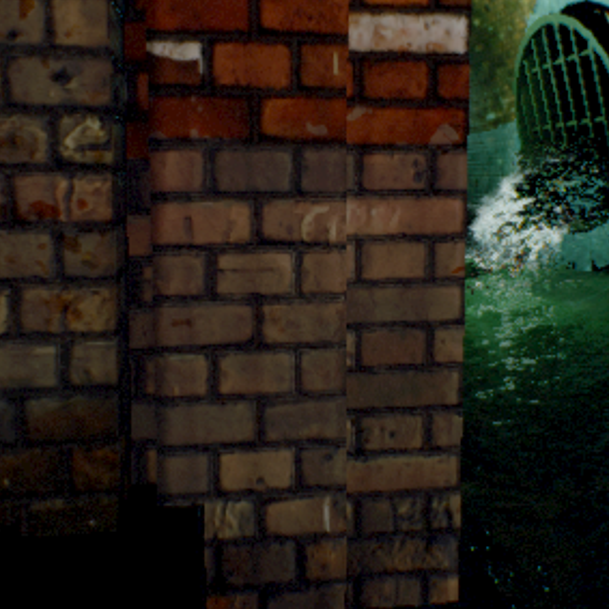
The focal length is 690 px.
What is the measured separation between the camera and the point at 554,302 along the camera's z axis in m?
7.45

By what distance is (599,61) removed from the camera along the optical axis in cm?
692

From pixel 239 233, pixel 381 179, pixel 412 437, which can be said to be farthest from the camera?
pixel 412 437

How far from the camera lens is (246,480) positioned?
1332 millimetres

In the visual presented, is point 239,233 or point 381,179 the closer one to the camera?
point 239,233

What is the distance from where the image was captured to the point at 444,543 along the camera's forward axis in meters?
1.58

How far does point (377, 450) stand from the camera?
5.00ft

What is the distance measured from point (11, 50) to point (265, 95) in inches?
16.5

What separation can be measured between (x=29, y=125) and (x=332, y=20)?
0.55 m

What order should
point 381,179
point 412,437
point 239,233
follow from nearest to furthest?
point 239,233, point 381,179, point 412,437

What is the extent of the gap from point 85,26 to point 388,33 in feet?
2.00

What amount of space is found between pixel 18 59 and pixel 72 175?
7.8 inches

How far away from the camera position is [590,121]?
24.0ft

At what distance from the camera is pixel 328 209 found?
1.26 meters

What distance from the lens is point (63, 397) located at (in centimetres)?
118

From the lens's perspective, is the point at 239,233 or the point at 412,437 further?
the point at 412,437

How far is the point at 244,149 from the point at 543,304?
6.79 m

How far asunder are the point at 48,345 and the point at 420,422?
794 millimetres

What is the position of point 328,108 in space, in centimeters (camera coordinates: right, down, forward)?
(4, -36, 122)

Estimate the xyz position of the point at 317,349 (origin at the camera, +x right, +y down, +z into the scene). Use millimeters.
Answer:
(25, 81, 1302)

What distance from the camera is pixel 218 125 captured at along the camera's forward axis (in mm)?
1204

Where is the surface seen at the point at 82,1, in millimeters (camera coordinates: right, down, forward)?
(-351, -483, 1057)
